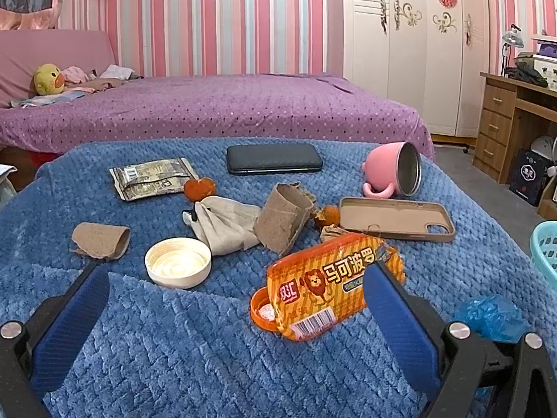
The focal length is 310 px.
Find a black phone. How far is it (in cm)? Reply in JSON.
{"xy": [275, 159], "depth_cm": 50.1}
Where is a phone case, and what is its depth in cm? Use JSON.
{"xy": [395, 219], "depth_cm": 34.7}
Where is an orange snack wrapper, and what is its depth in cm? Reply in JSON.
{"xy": [330, 286], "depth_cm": 22.8}
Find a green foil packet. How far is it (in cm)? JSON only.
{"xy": [153, 177], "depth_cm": 44.7}
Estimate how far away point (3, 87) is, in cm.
142.3
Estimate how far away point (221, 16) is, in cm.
275.5
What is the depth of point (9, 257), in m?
0.27
